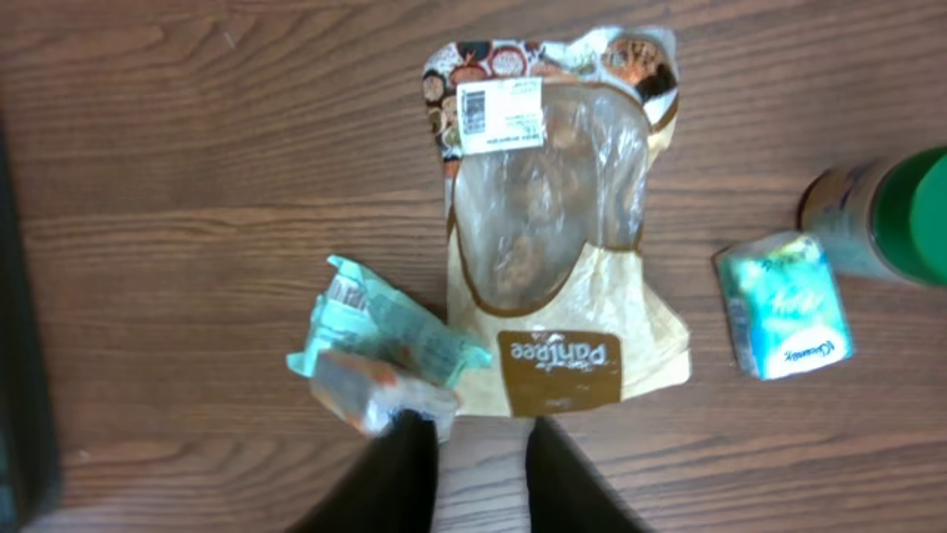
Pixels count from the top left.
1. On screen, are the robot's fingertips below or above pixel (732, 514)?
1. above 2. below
1
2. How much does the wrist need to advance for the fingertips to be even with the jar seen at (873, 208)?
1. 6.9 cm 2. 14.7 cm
2
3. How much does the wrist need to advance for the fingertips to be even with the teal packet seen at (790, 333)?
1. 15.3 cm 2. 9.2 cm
1
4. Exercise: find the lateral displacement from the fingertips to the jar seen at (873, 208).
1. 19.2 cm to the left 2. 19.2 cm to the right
2
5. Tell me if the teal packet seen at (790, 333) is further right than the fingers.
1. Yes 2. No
1
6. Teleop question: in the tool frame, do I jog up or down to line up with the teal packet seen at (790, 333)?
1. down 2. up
1
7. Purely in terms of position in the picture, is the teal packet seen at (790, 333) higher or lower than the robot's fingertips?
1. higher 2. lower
1
